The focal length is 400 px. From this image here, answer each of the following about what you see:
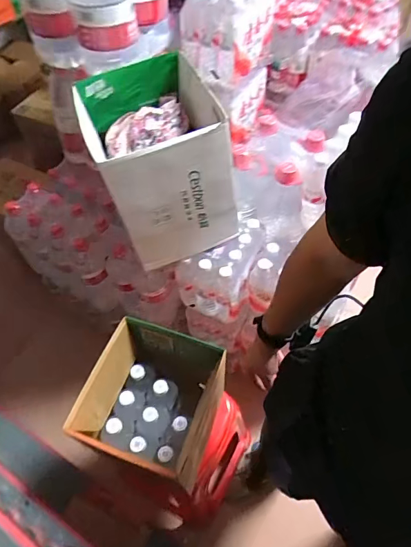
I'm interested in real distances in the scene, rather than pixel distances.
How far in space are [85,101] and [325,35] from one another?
0.782m

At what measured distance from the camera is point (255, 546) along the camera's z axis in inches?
49.51

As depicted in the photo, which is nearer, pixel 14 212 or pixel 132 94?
pixel 132 94

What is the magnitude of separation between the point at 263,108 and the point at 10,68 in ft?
4.388

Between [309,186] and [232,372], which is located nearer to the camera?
[309,186]

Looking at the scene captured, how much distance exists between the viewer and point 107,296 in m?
1.283

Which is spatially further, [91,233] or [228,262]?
[91,233]

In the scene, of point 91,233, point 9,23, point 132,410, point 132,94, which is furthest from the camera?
point 9,23

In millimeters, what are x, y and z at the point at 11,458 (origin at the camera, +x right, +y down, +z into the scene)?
(-598, 570, 1227)

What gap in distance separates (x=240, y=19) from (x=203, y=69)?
0.531 ft

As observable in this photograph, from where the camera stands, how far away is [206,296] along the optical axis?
109.7 centimetres

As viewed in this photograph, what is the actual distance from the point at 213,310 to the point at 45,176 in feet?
2.500

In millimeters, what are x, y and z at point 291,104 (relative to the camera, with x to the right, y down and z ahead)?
(271, -530, 1237)

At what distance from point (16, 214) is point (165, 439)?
79.5cm

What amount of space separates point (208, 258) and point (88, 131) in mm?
418

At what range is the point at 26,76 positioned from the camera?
78.09 inches

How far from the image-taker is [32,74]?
6.559 ft

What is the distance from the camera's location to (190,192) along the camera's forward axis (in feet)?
2.856

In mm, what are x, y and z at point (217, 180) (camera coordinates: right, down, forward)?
(26, -207, 879)

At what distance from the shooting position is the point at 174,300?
4.273 feet

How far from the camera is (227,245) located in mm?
1044

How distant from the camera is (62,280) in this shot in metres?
1.320

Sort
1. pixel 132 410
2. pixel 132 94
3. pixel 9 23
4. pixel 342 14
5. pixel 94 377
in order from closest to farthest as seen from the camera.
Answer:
1. pixel 94 377
2. pixel 132 410
3. pixel 132 94
4. pixel 342 14
5. pixel 9 23
